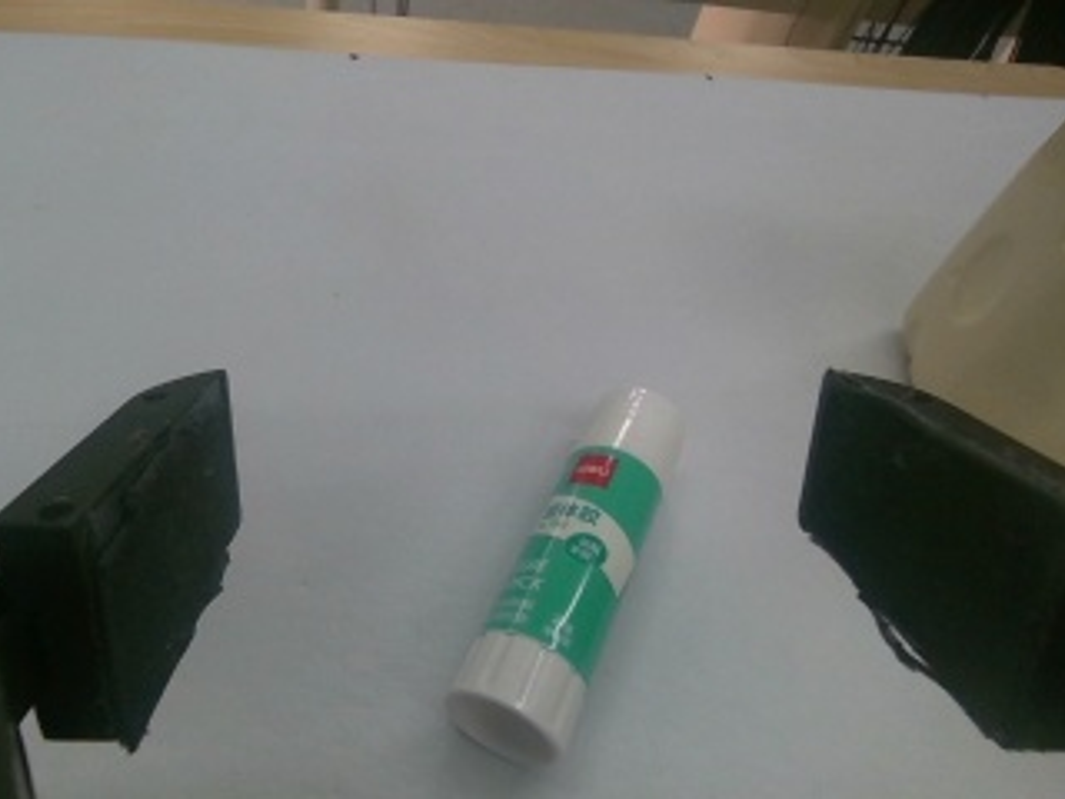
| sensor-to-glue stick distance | 15 cm |
